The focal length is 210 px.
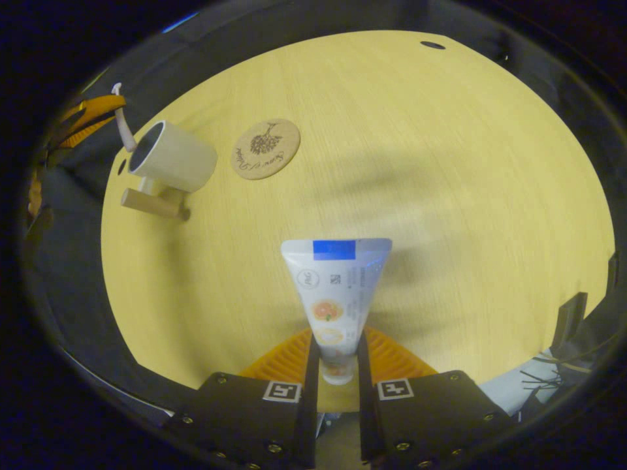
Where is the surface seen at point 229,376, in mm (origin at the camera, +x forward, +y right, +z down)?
(65, -38, 68)

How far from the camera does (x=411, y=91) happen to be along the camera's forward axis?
189mm

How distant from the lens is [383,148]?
0.624 feet

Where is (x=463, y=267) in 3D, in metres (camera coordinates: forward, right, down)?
(0.154, 0.136, 0.034)

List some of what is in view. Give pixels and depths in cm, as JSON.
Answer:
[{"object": "round cork coaster", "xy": [265, 140], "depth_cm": 22.8}, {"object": "white cylindrical cup", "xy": [174, 156], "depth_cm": 18.2}, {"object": "flat white toothpaste", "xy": [336, 287], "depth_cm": 8.0}]

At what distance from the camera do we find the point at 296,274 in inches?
3.15

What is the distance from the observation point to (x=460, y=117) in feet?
0.55

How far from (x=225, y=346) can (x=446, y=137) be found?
38.4 centimetres

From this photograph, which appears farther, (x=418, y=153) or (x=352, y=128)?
(x=352, y=128)

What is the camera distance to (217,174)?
0.816ft

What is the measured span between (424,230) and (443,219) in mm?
23

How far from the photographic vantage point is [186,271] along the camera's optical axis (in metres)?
0.24

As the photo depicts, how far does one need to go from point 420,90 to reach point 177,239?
1.331 ft

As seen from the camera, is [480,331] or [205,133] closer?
[480,331]

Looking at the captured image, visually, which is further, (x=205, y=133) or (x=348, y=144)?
(x=205, y=133)

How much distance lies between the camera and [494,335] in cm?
13.0

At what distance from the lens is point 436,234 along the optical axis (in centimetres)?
16.6

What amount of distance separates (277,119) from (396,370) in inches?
11.81
